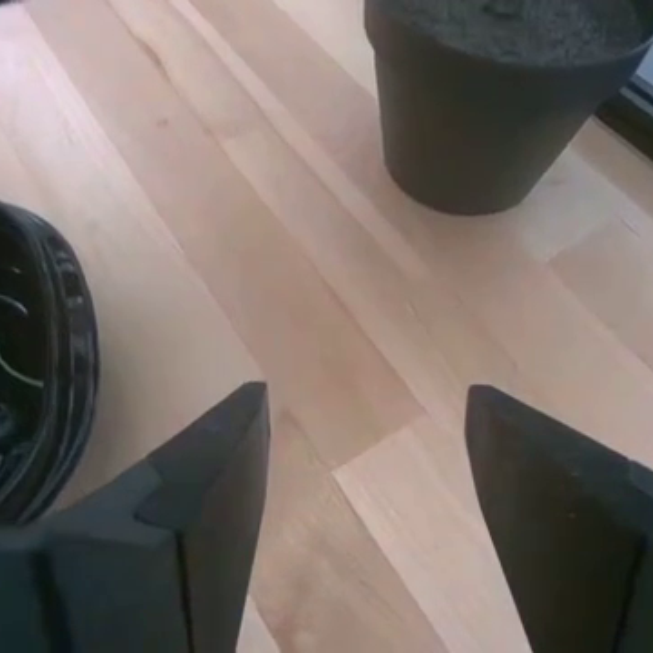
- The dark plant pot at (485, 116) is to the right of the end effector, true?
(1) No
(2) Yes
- 2
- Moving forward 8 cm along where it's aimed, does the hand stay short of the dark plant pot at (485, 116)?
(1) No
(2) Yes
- 2
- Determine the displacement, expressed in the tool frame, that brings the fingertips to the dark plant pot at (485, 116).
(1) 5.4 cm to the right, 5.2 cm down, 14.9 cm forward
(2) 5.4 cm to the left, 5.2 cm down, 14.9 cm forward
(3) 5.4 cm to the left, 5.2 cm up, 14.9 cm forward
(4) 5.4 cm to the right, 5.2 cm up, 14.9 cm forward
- 4
